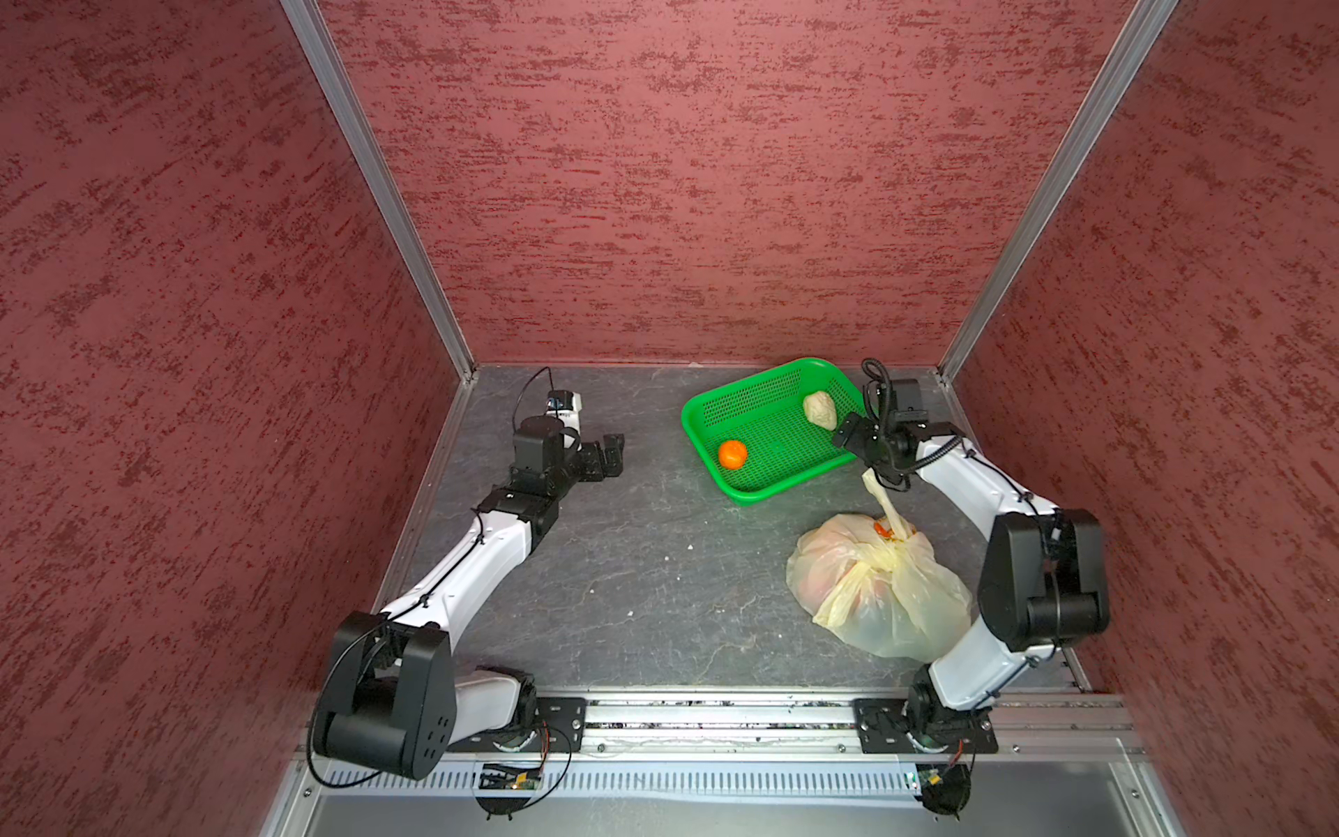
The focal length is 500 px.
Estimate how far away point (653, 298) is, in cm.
111.3
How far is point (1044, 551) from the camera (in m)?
0.479
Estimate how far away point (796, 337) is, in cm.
120.3
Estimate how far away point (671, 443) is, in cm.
109.6
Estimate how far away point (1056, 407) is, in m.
0.913
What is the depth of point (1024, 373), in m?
1.015
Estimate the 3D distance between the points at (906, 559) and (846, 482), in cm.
25.2
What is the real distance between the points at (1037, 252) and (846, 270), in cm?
35.6
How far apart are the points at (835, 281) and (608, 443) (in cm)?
62.3
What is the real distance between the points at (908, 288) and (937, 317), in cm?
13.0
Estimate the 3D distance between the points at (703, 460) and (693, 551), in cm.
16.9
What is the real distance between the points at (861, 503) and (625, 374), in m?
0.613
